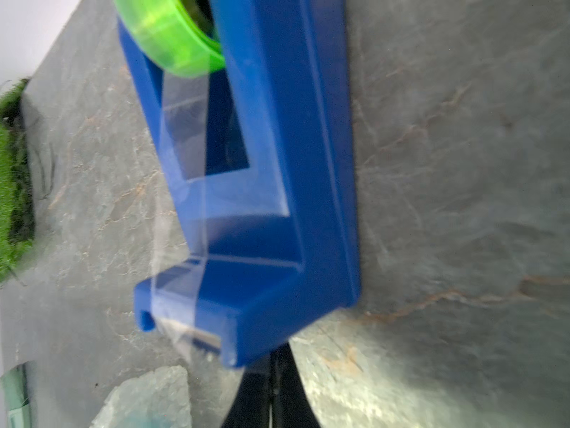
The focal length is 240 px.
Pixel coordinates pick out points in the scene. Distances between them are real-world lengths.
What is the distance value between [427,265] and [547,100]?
0.056 m

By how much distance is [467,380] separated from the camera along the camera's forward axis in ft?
0.283

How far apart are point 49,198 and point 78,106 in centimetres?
13.9

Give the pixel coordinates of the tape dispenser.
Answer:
(279,207)

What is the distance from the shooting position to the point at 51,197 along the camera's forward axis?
0.293 metres

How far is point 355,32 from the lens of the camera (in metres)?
0.098

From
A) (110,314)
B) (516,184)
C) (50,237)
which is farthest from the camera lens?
(50,237)

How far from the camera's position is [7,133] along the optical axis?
0.338 m

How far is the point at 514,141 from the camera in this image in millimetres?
78

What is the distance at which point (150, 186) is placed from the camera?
175mm

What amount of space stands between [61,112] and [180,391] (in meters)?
0.319

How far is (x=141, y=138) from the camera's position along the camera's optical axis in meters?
0.180

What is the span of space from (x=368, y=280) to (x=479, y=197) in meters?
0.045

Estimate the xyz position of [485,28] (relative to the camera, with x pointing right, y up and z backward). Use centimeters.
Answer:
(6.3, 5.5, -8.0)

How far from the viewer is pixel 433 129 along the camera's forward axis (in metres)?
0.087

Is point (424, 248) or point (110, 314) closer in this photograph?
point (424, 248)

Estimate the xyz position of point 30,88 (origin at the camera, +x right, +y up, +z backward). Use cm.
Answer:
(-38.0, 17.3, -32.4)

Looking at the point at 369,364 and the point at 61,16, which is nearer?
the point at 369,364
